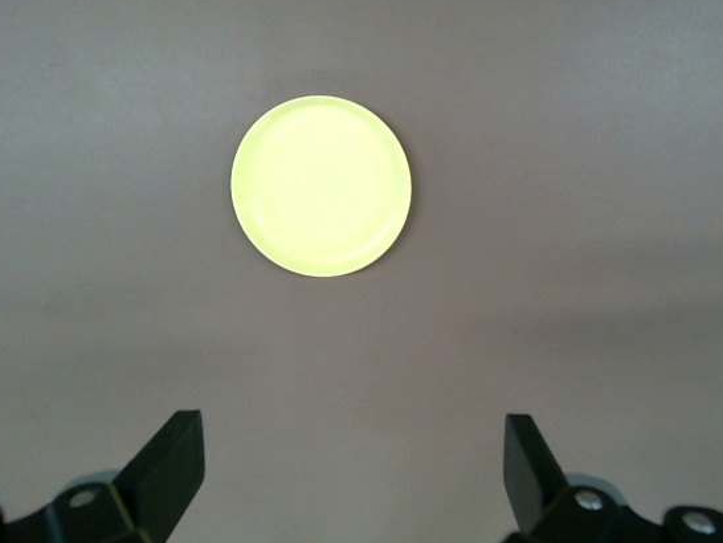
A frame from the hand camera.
Is the yellow plate small enough across to fit a 5 in opening? Nope.
If I'm looking through this camera, how far away is the yellow plate in inches? 21.0 in.
